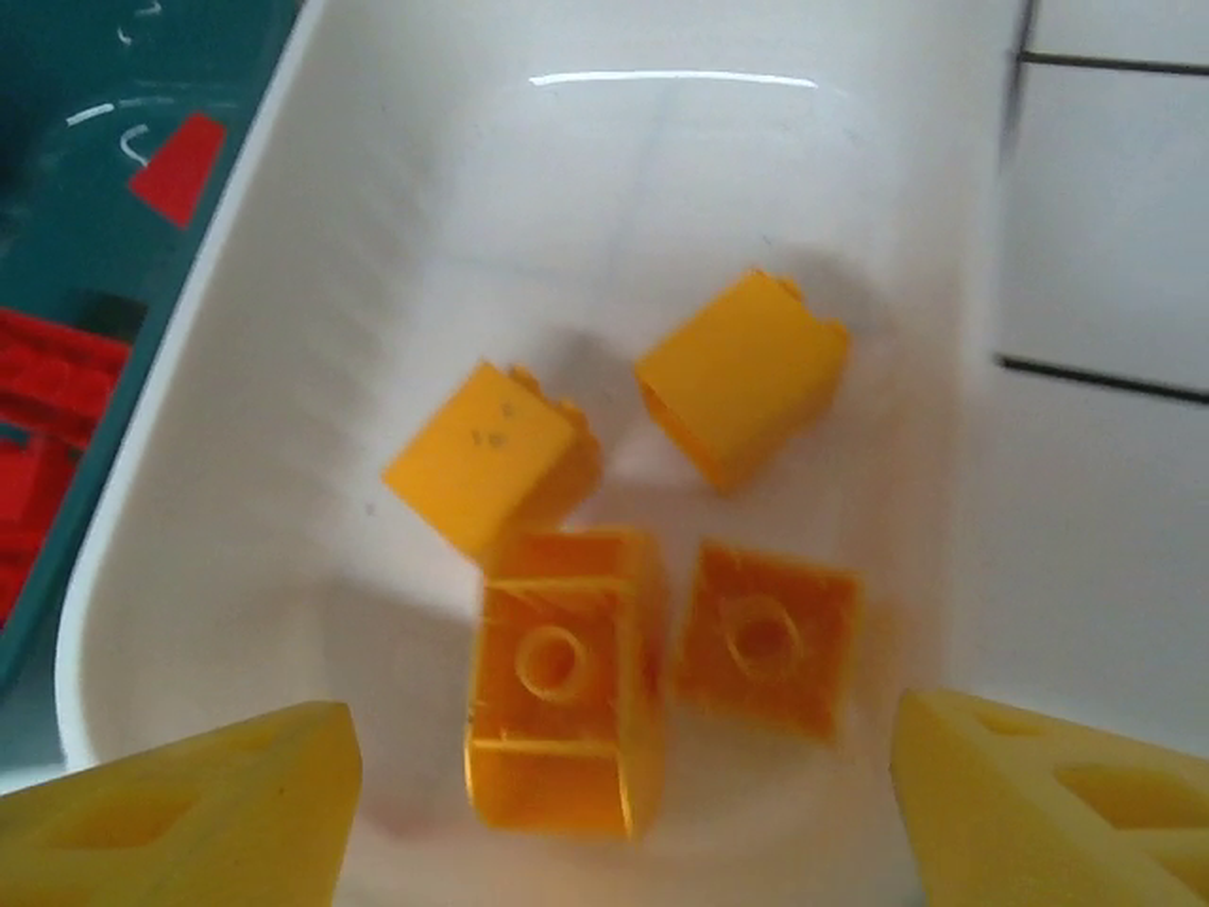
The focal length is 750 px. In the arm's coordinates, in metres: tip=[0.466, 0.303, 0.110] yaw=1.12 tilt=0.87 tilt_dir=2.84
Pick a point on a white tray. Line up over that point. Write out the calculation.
White tray: pixel (501, 180)
Going straight down, the gripper lands at: (685, 751)
Error right in the image ≈ -0.047 m
Error up in the image ≈ 0.167 m
Image right, in the arm's axes = (cos(yaw), sin(yaw)) = (cos(1.12), sin(1.12)) = (0.436, 0.900)
Image up, in the arm's axes = (-sin(yaw), cos(yaw)) = (-0.900, 0.436)
Move = error right × image right + error up × image up = -0.047 × (0.436, 0.900) + 0.167 × (-0.900, 0.436) = (-0.171, 0.031) m
Target = tip + move = (0.466, 0.303) + (-0.171, 0.031) = (0.295, 0.334) m
Distance to move = √((-0.171)² + 0.031²) = 0.174 m
Lined up before moving (within 0.02 m)? 0.174 ≥ 0.02, so no
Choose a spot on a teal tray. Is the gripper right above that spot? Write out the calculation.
Teal tray: pixel (102, 76)
Going straight down, the gripper lands at: (685, 751)
Error right in the image ≈ -0.191 m
Error up in the image ≈ 0.225 m
Image right, in the arm's axes = (cos(yaw), sin(yaw)) = (cos(1.12), sin(1.12)) = (0.436, 0.900)
Image up, in the arm's axes = (-sin(yaw), cos(yaw)) = (-0.900, 0.436)
Move = error right × image right + error up × image up = -0.191 × (0.436, 0.900) + 0.225 × (-0.900, 0.436) = (-0.286, -0.074) m
Target = tip + move = (0.466, 0.303) + (-0.286, -0.074) = (0.180, 0.229) m
Distance to move = √((-0.286)² + (-0.074)²) = 0.295 m
Lined up (within 0.02 m)? 0.295 ≥ 0.02, so no
